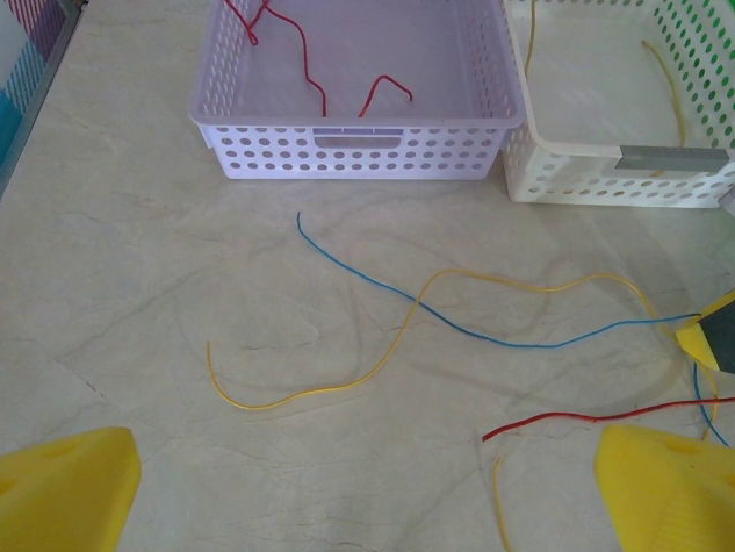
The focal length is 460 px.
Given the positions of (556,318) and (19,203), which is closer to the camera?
(556,318)

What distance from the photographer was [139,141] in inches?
16.81

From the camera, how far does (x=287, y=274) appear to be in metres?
0.369

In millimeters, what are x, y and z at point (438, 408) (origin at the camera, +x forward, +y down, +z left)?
(324, 94, -50)

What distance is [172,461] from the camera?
11.90 inches

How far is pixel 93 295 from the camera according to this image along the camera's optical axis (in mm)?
354

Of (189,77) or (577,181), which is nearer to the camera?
(577,181)

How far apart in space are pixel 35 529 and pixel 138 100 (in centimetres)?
47.7

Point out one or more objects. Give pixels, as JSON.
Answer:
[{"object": "red cable", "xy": [578, 416]}, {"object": "yellow cable", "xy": [384, 360]}, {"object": "blue cable", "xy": [462, 329]}]

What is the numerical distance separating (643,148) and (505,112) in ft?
0.345

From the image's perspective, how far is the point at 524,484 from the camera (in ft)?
0.996

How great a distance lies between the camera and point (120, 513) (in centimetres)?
8.7

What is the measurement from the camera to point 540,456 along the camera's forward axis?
31.2 cm

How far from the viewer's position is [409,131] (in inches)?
13.60

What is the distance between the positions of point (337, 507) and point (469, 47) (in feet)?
1.463

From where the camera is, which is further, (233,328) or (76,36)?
(76,36)

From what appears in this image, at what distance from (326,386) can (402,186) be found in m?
0.191

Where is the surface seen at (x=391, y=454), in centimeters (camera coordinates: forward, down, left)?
(30.9, 12.2, -1.7)
